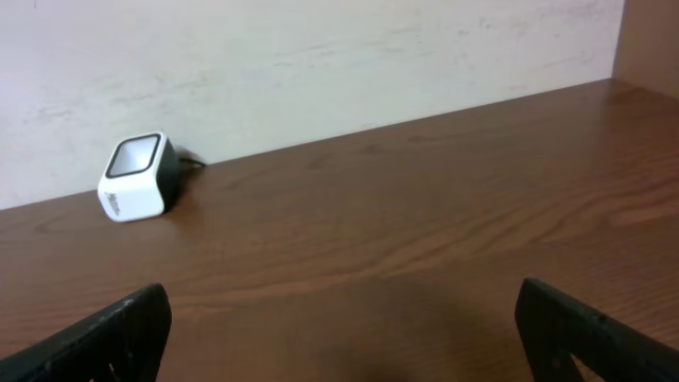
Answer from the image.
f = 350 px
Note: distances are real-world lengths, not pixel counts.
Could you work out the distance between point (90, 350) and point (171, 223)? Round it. 0.44 m
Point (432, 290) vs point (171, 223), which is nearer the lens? point (432, 290)
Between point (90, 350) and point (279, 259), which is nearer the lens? point (90, 350)
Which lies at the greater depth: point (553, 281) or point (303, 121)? point (303, 121)
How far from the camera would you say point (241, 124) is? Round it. 0.58 m
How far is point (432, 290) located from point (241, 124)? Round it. 0.42 m
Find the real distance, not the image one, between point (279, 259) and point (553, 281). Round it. 0.25 m
